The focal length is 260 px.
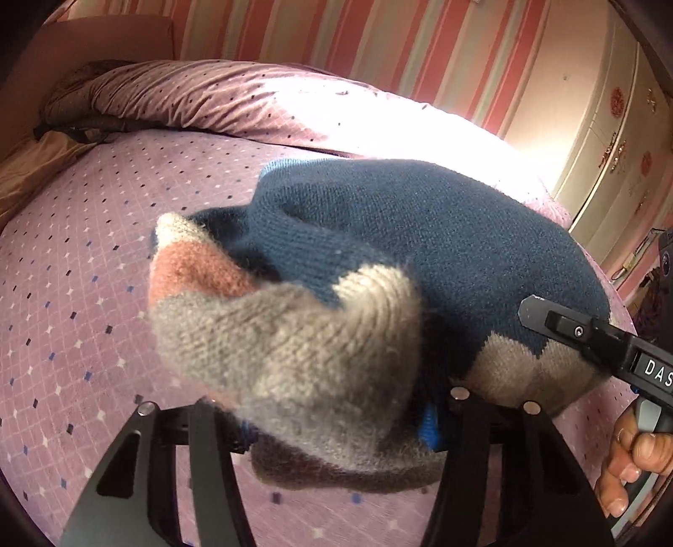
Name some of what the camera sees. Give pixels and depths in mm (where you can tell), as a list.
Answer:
- white cabinet [618, 139]
- small knit sweater [442, 252]: 126 mm
- dotted pink duvet [219, 97]: 438 mm
- purple bedspread [84, 261]

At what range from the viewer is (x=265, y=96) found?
1.532ft

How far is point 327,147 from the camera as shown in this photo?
53.5cm

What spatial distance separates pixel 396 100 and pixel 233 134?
1.638ft

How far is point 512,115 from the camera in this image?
3.930 ft

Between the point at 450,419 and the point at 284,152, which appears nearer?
the point at 450,419

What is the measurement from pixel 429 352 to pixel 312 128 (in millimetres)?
546

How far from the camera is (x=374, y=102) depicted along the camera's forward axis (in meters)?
0.577

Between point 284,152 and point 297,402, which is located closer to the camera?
point 297,402

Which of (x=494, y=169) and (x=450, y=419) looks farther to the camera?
(x=494, y=169)

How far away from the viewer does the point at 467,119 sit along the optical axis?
1288mm

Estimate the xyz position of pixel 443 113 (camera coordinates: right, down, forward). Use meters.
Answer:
(0.370, -0.569, 0.723)

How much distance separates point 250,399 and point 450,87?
1.751m

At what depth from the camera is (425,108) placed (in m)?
0.701

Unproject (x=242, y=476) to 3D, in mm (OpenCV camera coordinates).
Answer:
(-59, 126, 119)

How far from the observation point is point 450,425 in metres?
0.069

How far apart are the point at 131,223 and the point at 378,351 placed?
13.21 inches

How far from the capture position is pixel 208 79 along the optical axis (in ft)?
1.398
